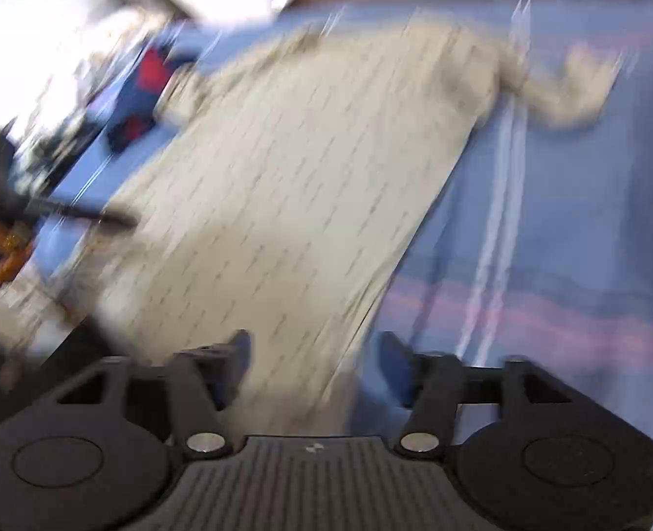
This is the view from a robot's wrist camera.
Am I right that the surface at (403, 131) is closer to the camera than the surface at (144, 132), or not? Reply YES or NO. YES
Am I right that the surface at (262, 286) is closer to the camera than the surface at (189, 170), or not? Reply YES or NO. YES
Am I right that the surface at (548, 123) is closer to the camera than the surface at (124, 126), or not? Reply YES or NO. YES
